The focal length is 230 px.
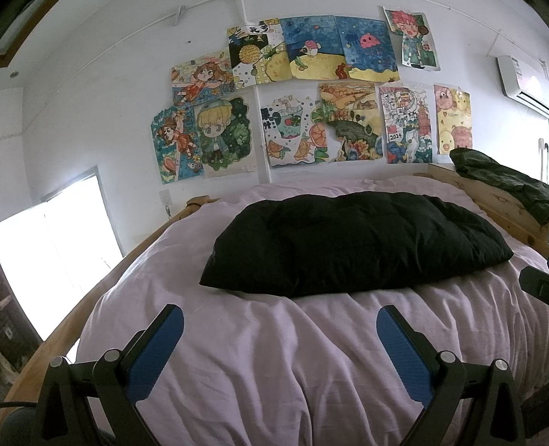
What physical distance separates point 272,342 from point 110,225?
4.508 feet

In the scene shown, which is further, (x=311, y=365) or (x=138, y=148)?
(x=138, y=148)

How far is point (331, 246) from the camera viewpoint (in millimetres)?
296

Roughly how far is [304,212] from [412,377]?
326 mm

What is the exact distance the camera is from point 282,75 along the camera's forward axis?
812mm

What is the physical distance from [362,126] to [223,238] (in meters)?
0.838

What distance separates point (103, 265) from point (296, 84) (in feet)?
5.267

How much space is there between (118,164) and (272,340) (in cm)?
125.6

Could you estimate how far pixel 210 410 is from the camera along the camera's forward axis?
17.0cm

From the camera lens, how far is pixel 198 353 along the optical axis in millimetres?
227

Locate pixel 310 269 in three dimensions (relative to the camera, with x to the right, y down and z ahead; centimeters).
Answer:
(4.7, 6.0, 28.9)

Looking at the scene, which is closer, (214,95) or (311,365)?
(311,365)

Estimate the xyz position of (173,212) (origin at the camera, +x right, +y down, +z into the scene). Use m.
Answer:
(-0.521, -0.059, 1.094)

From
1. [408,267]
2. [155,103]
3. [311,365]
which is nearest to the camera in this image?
[311,365]

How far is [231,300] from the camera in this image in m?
0.294

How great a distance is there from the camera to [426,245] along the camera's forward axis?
266 mm

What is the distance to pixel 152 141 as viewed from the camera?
3.178 ft

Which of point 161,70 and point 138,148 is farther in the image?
point 138,148

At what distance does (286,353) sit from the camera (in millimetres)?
218

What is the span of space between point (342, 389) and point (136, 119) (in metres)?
1.288

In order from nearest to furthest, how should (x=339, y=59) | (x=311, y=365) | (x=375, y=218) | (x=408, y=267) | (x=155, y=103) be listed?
(x=311, y=365) < (x=408, y=267) < (x=375, y=218) < (x=339, y=59) < (x=155, y=103)

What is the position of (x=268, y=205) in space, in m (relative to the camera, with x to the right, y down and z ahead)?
(-0.012, -0.033, 0.440)

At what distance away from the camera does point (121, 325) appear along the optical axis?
251mm
